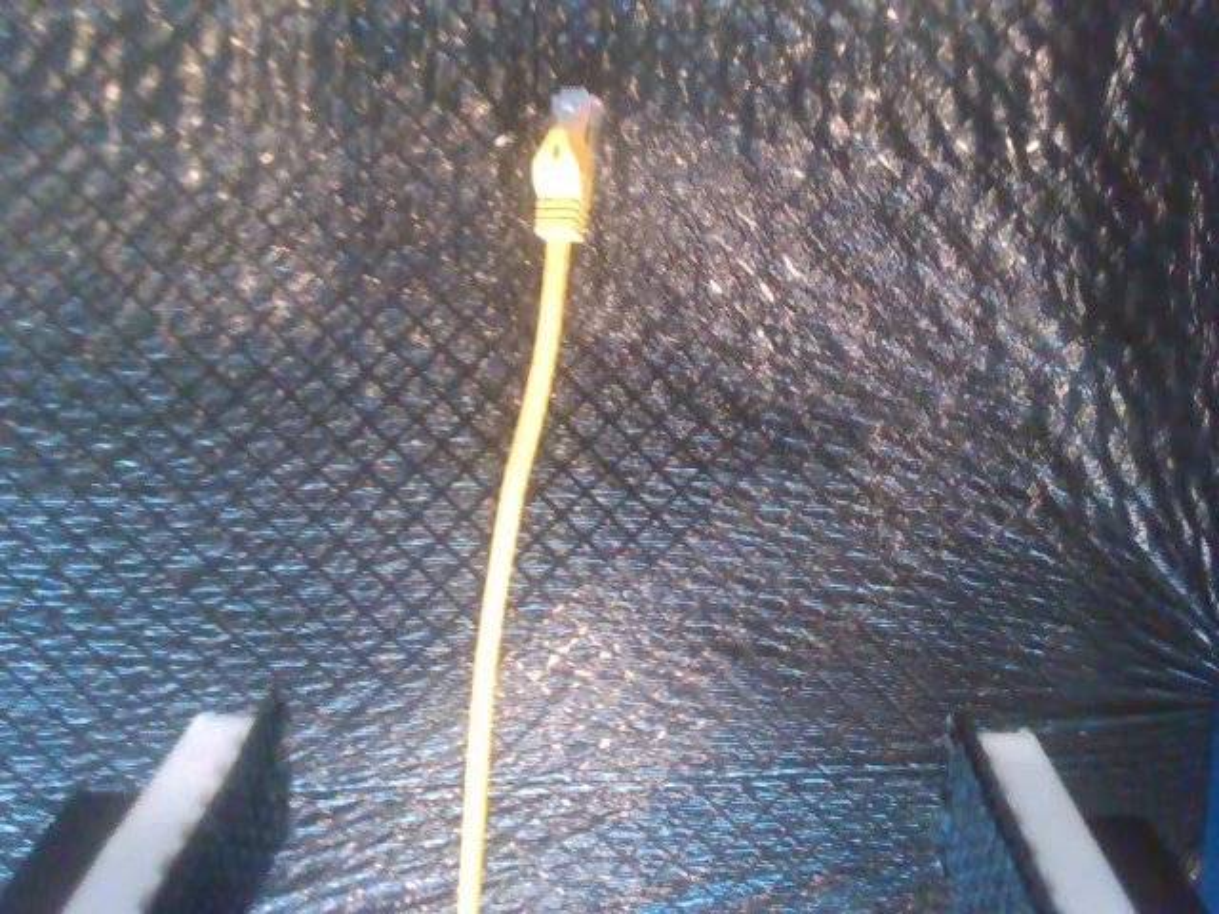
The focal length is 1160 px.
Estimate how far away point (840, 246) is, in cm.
30.5
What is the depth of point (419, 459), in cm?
30.0
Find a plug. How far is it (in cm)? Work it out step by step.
Pixel: (564, 162)
Opposite edges: (554, 241), (574, 88)
Span in pixels = √((574 − 554)² + (241 − 88)²) = 154 px
True span ≈ 3.9 cm
Depth = focal length × true span ÷ span in pixels = 1160 × 3.9 ÷ 154 = 29.4 cm
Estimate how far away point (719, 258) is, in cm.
30.2
